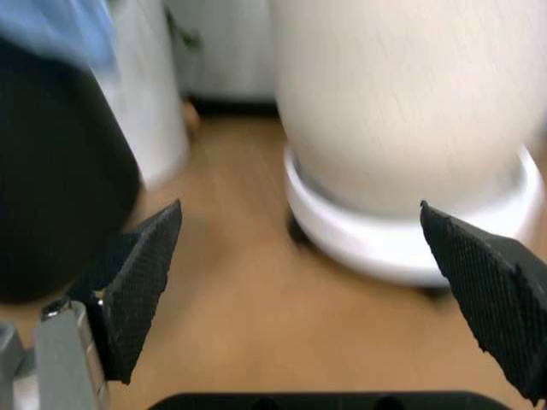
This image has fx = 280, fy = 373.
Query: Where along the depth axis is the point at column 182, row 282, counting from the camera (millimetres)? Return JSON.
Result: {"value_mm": 470}
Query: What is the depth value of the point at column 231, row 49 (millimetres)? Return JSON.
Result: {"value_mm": 983}
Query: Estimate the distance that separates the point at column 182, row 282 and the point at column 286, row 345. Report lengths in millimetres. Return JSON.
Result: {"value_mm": 205}
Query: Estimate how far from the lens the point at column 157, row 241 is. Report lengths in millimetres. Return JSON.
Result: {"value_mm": 95}
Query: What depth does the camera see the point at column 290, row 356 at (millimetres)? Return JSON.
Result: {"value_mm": 357}
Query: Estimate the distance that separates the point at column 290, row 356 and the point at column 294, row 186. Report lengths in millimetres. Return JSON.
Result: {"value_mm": 189}
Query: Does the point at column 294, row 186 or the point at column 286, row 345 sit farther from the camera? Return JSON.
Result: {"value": "point at column 294, row 186"}
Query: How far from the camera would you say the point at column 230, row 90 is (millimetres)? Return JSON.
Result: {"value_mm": 1057}
